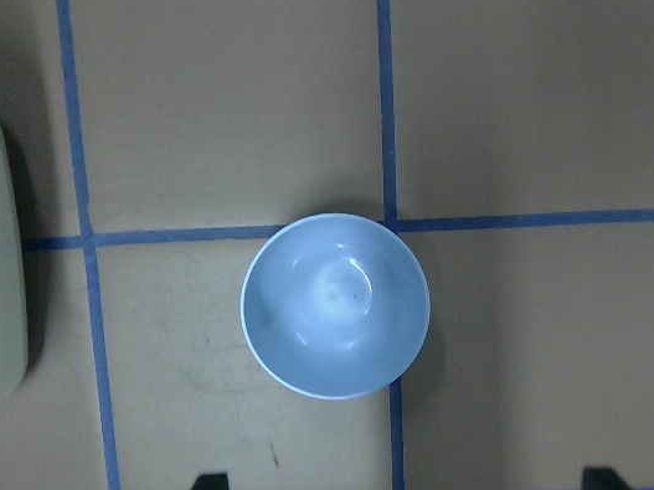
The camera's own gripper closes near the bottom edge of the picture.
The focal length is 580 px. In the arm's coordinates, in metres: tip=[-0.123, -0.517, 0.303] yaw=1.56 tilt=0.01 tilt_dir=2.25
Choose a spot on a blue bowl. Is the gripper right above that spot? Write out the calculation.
Blue bowl: at (335, 303)
Going straight down, the gripper lands at: (372, 306)
Gap right in the image ≈ -0.029 m
Gap up in the image ≈ 0.003 m
Image right, in the arm's axes = (cos(yaw), sin(yaw)) = (cos(1.56), sin(1.56)) = (0.011, 1.000)
Image up, in the arm's axes = (-sin(yaw), cos(yaw)) = (-1.000, 0.011)
Move = gap right × image right + gap up × image up = -0.029 × (0.011, 1.000) + 0.003 × (-1.000, 0.011) = (-0.003, -0.029) m
Target = tip + move = (-0.123, -0.517) + (-0.003, -0.029) = (-0.126, -0.546) m
Distance to move = √((-0.003)² + (-0.029)²) = 0.029 m
Lined up (within 0.02 m)? 0.029 ≥ 0.02, so no
